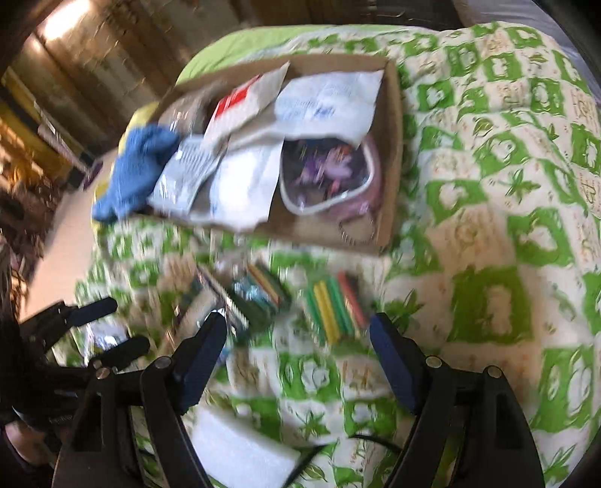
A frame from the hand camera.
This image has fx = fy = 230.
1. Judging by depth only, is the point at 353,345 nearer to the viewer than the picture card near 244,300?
yes
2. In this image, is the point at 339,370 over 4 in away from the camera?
yes
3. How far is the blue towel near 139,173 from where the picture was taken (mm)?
184 mm
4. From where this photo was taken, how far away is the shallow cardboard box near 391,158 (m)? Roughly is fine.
0.15 m
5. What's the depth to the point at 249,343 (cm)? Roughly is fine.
16 cm
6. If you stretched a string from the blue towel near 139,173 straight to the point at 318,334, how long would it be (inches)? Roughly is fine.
9 in
